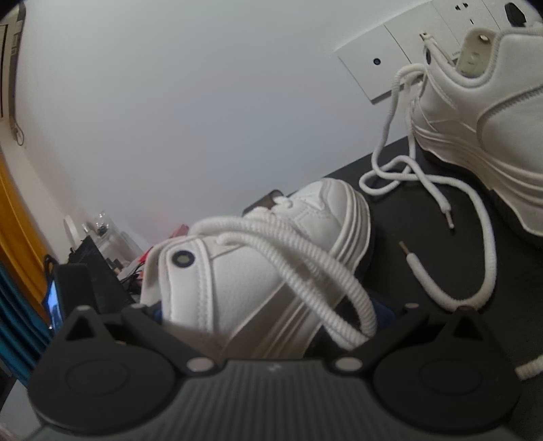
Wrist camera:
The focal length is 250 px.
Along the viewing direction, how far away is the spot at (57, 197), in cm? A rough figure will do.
About 105 centimetres from the camera.
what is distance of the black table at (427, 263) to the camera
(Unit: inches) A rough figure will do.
Looks like 6 inches.
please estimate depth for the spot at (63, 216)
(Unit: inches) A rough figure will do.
Estimated at 42 inches.
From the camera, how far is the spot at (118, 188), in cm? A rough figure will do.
Estimated at 69 centimetres.
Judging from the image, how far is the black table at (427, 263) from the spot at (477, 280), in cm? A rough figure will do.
Straight line: 4 centimetres.
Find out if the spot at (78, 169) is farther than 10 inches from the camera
Yes.
